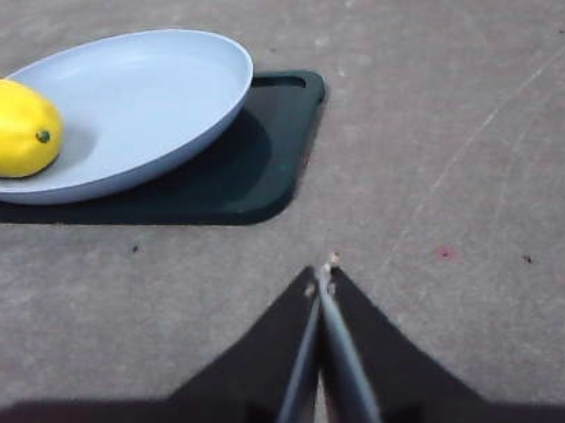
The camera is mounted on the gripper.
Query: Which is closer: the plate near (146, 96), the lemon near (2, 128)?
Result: lemon
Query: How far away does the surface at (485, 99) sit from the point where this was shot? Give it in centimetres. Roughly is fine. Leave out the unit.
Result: 40
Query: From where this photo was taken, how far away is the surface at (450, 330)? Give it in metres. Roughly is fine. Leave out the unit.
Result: 0.26
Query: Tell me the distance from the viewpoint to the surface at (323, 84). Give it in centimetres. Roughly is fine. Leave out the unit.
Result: 43
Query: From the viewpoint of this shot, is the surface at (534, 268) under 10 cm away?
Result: No
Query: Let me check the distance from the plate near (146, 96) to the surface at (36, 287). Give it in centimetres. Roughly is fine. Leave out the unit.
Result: 17
